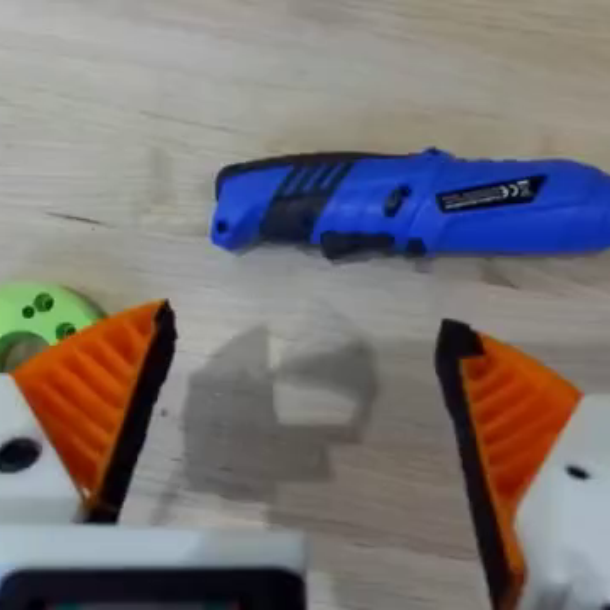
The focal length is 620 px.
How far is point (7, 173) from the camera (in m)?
0.342
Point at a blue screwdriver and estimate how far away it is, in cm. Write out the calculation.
Location: (424, 202)
Edges: (441, 151), (443, 252)
Size in pixels = √((443 - 441)² + (252 - 151)²) = 101 px
Actual size ≈ 4.9 cm
Depth = focal length · actual size / size in pixels = 620 · 4.9 / 101 = 30.1 cm
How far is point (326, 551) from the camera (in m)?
0.301
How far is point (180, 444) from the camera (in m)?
0.313
